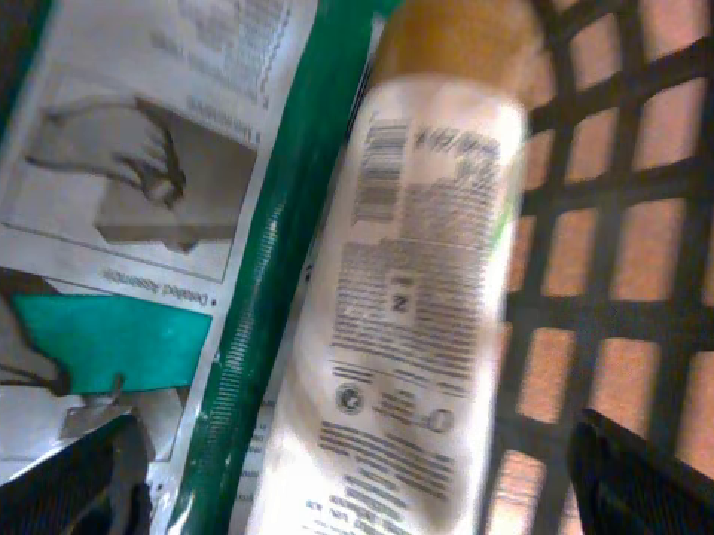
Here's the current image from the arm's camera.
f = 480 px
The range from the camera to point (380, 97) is 129 mm.
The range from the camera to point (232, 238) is 134 mm.
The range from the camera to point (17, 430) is 108 mm.
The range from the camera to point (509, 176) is 121 mm.
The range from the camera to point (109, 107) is 119 mm.
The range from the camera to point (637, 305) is 121 mm.
